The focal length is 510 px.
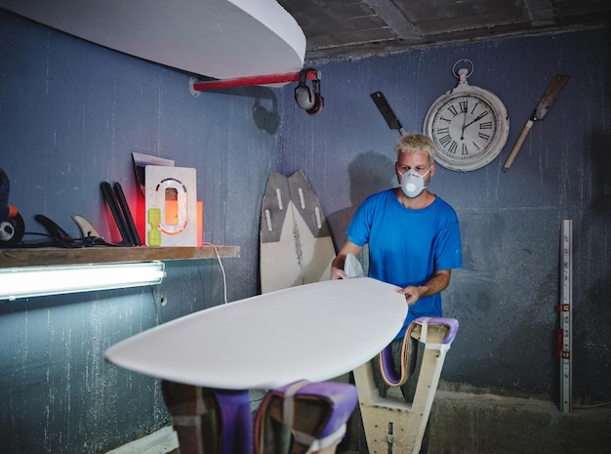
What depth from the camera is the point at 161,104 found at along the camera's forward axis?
2.94 m

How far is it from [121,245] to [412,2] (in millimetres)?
2227

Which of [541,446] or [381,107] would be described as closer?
[541,446]

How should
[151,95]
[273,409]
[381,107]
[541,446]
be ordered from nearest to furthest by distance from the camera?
[273,409] < [151,95] < [541,446] < [381,107]

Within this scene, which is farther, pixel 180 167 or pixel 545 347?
pixel 545 347

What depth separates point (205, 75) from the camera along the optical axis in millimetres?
3119

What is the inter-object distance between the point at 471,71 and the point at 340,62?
106cm

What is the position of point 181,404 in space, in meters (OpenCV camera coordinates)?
(-0.27, 0.38, 1.09)

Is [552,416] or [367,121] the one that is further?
[367,121]

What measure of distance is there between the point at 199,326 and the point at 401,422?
1.24 metres

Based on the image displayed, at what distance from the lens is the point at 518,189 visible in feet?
11.9

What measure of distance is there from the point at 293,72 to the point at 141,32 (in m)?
0.99

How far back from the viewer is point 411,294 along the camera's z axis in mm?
2352

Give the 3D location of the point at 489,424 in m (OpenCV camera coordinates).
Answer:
(1.27, 1.36, 3.50)

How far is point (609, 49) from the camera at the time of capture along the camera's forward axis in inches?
135

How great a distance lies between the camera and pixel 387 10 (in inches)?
126

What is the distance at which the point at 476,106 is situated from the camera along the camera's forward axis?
3719 mm

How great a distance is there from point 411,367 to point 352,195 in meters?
1.94

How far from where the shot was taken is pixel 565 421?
132 inches

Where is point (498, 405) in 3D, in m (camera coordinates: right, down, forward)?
(1.32, 1.23, 3.49)

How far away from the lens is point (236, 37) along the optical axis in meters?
2.41

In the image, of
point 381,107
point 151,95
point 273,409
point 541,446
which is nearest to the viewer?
point 273,409

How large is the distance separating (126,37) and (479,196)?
8.54ft
